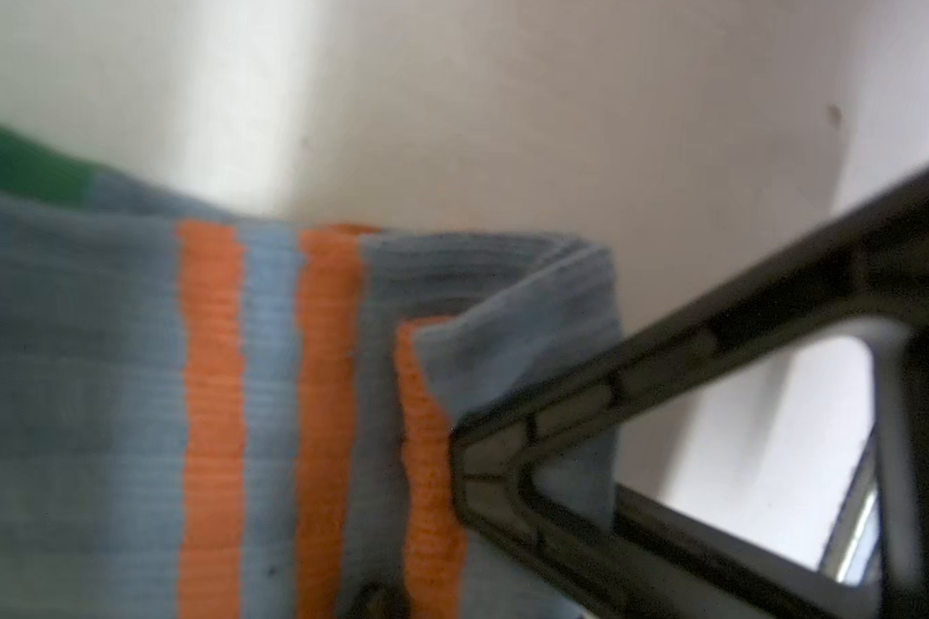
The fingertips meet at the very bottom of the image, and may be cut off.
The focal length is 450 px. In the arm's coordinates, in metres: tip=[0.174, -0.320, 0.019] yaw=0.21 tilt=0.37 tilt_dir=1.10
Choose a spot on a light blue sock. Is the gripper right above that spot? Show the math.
Light blue sock: pixel (50, 406)
Spot straight below the gripper: (464, 617)
Offset right in the image ≈ -0.067 m
Offset up in the image ≈ 0.046 m
Image right, in the arm's axes = (cos(yaw), sin(yaw)) = (cos(0.21), sin(0.21)) = (0.978, 0.208)
Image up, in the arm's axes = (-sin(yaw), cos(yaw)) = (-0.208, 0.978)
Move = offset right × image right + offset up × image up = -0.067 × (0.978, 0.208) + 0.046 × (-0.208, 0.978) = (-0.075, 0.031) m
Target = tip + move = (0.174, -0.320) + (-0.075, 0.031) = (0.099, -0.289) m
Length of the move = √((-0.075)² + 0.031²) = 0.081 m
Lined up (within 0.02 m)? 0.081 ≥ 0.02, so no
